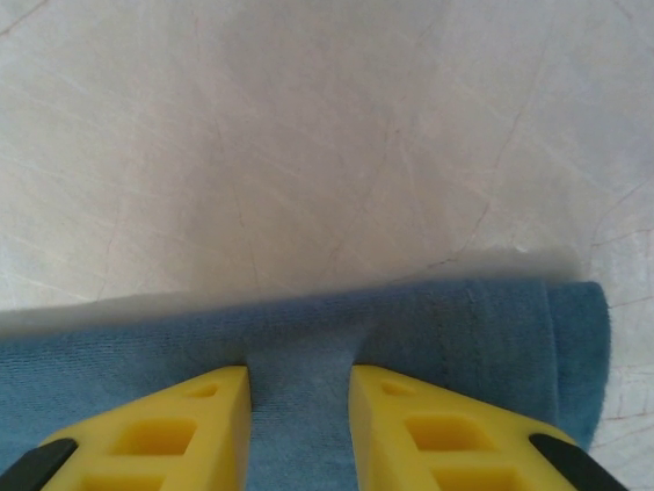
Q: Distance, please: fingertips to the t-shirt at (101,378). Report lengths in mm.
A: 40 mm away.
